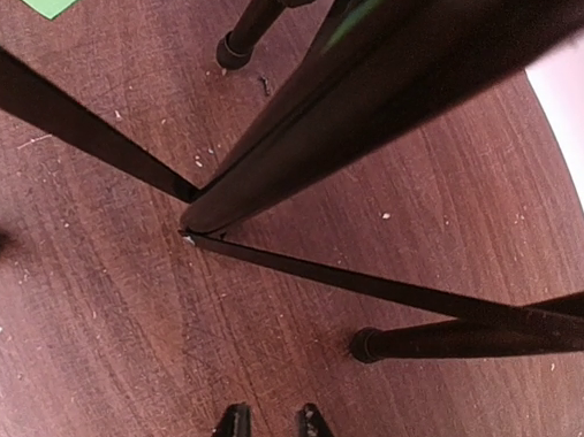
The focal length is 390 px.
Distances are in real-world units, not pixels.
1. What's the length of the vector from the spot at [275, 53] to the spot at [382, 376]? Spell it out.
eight inches
2. What's the distance from my viewpoint to the spot at [126, 415]? Spell it out.
six inches
3. Distance of the spot at [306, 306] from camera < 5 inches?
no
4. Compare the depth of the spot at [4, 343] and the spot at [275, 53]; which is closer to the camera?
the spot at [4, 343]
